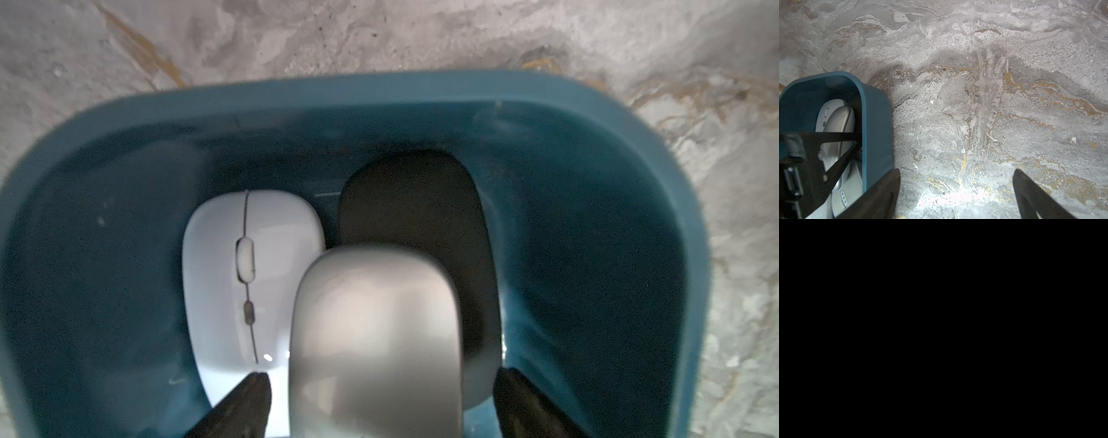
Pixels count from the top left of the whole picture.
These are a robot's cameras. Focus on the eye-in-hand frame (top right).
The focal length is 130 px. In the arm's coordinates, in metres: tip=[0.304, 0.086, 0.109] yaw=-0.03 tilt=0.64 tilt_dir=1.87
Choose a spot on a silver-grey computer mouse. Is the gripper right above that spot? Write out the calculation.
Silver-grey computer mouse: pixel (839, 118)
Where the gripper would land: (973, 148)
Error right in the picture ≈ -0.193 m
Error up in the picture ≈ 0.039 m
Picture right, in the arm's axes = (cos(yaw), sin(yaw)) = (cos(-0.03), sin(-0.03)) = (1.000, -0.030)
Picture up, in the arm's axes = (-sin(yaw), cos(yaw)) = (0.030, 1.000)
Move = error right · picture right + error up · picture up = -0.193 · (1.000, -0.030) + 0.039 · (0.030, 1.000) = (-0.192, 0.045) m
Goal = tip + move = (0.304, 0.086) + (-0.192, 0.045) = (0.112, 0.131) m
Distance to move = √((-0.192)² + 0.045²) = 0.197 m
Lined up (within 0.02 m)? 0.197 ≥ 0.02, so no
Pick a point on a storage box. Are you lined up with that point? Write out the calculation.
Storage box: pixel (874, 128)
Where the gripper would land: (973, 148)
Error right in the picture ≈ -0.124 m
Error up in the picture ≈ 0.028 m
Picture right, in the arm's axes = (cos(yaw), sin(yaw)) = (cos(-0.03), sin(-0.03)) = (1.000, -0.030)
Picture up, in the arm's axes = (-sin(yaw), cos(yaw)) = (0.030, 1.000)
Move = error right · picture right + error up · picture up = -0.124 · (1.000, -0.030) + 0.028 · (0.030, 1.000) = (-0.123, 0.032) m
Goal = tip + move = (0.304, 0.086) + (-0.123, 0.032) = (0.181, 0.118) m
Distance to move = √((-0.123)² + 0.032²) = 0.127 m
Lined up (within 0.02 m)? 0.127 ≥ 0.02, so no
